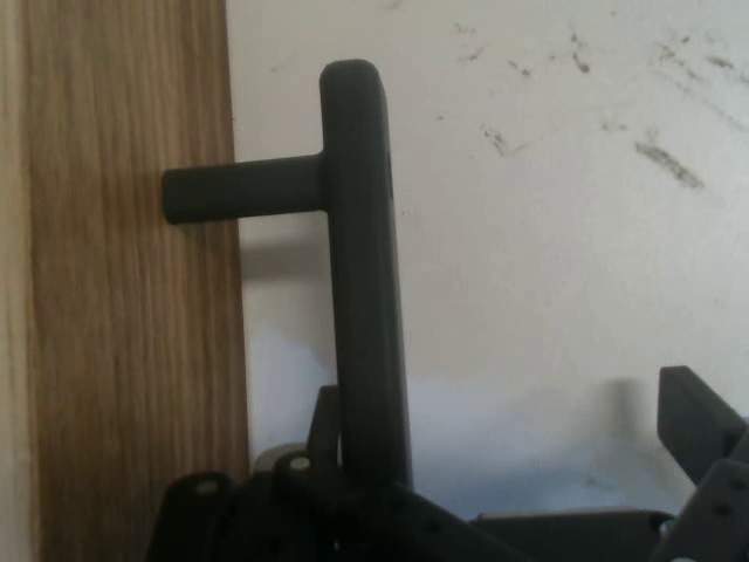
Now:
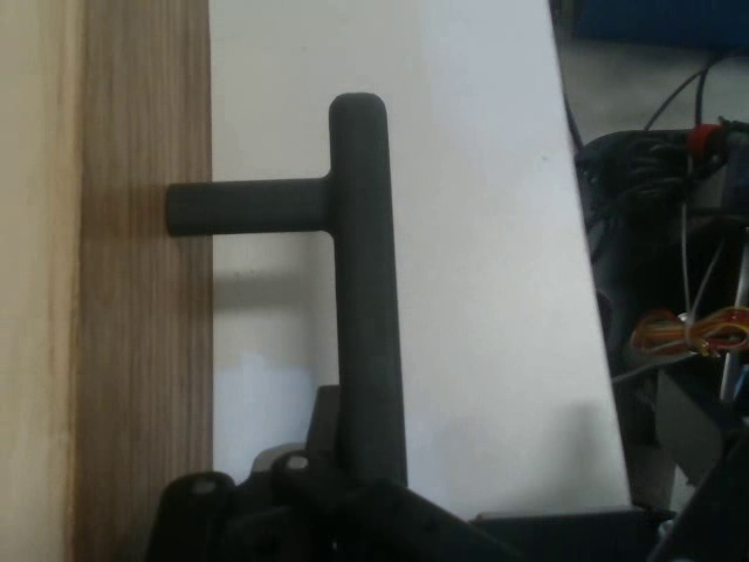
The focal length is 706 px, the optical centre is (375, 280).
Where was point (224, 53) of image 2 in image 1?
out of view
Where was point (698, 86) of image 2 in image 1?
out of view
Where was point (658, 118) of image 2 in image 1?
out of view
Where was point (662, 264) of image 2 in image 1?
out of view
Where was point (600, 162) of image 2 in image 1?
out of view
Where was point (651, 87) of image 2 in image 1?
out of view
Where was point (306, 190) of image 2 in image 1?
moved
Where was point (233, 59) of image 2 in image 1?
out of view
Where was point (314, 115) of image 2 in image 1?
out of view
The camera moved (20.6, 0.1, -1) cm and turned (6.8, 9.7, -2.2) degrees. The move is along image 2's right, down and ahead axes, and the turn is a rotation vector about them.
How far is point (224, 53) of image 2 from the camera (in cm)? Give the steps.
Match in image 1: out of view, so can't triangulate
Estimated depth ≈ 25.9 cm
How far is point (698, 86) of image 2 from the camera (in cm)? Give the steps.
Match in image 1: out of view, so can't triangulate
Estimated depth ≈ 75.8 cm
